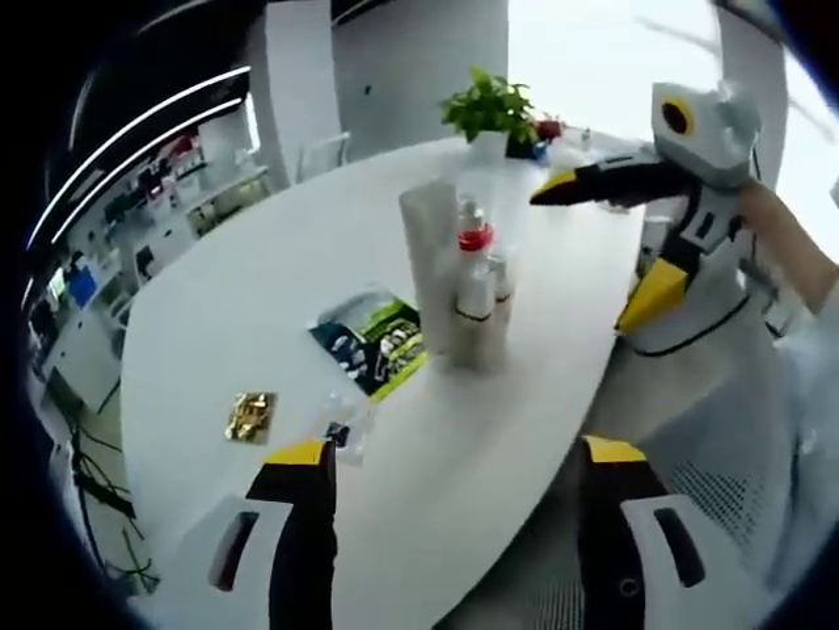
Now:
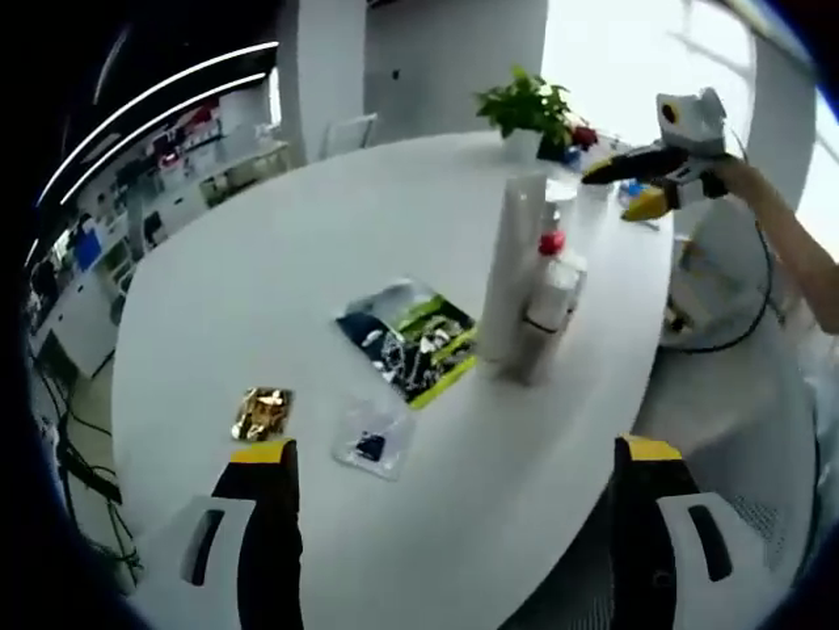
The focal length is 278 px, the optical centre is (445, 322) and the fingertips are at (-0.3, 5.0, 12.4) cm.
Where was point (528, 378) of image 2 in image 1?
[477, 366]
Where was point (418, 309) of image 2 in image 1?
[380, 314]
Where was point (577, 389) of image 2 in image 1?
[529, 374]
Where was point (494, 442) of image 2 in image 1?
[447, 426]
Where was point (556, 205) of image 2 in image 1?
[475, 204]
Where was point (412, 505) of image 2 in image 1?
[374, 486]
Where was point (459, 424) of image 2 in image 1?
[414, 411]
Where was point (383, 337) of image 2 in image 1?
[349, 341]
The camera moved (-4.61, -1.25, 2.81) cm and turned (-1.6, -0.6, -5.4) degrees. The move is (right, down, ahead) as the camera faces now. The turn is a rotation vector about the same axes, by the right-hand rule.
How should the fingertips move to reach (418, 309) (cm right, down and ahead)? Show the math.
Same point in image 1: (380, 314)
Lens distortion: small
Without the rotation = (380, 314) rotated by (1.6, 0.6, 5.4) degrees = (384, 300)
Shift in x = 384 - 418 = -34 px
Pixels from centre = 384 - 445 = -61 px
Depth = (focal length * move right - pixels from centre * move ahead) / shift = (278 * (-4.61) - (-61) * 2.81) / (-34) = (-1281.58 - (-171.41)) / (-34) = -1110.17 / (-34) = 32.7 cm
Right of the camera = (x - centre x) * depth / focal length = (418 - 445) * 32.7 / 278 = -3.2 cm
Down from the camera = (y - centre y) * depth / focal length = (309 - 322) * 32.7 / 278 = -1.5 cm
From the fingertips = (right, down, depth) - fingertips = (-3.2, -1.5, 32.7) - (-0.3, 5.0, 12.4) = (-2.9, -6.5, 20.3) cm
Would the fingertips close on that exact spot? no
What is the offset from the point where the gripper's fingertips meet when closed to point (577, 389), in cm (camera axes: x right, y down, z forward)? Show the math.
Same point in image 1: (529, 374)
Lens distortion: too large to triangulate
Depth by eye: about 25.0 cm
Right of the camera: about 13.1 cm
Down from the camera: about 6.6 cm
From the fingertips = (right, down, depth) - fingertips = (13.1, 6.6, 25.0) - (-0.3, 5.0, 12.4) = (13.4, 1.6, 12.6) cm
Would the fingertips close on that exact spot? no
